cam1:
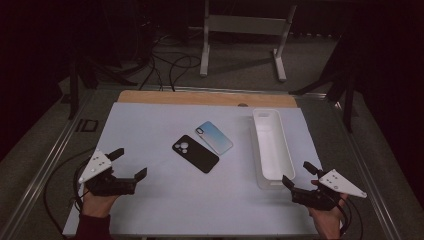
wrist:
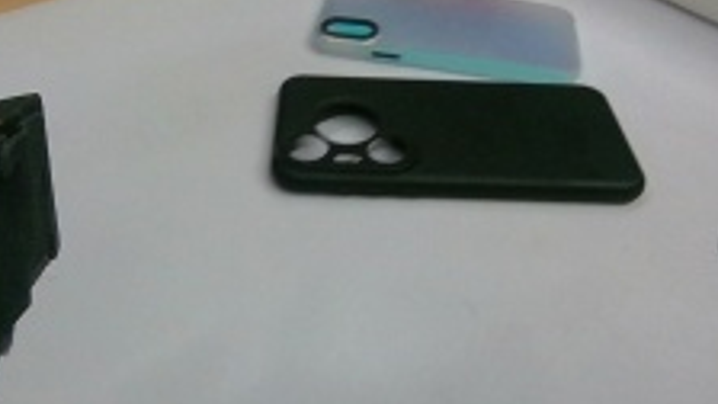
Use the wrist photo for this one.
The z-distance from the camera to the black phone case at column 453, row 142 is 12 inches.
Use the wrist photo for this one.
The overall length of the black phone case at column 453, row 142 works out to 6 inches.
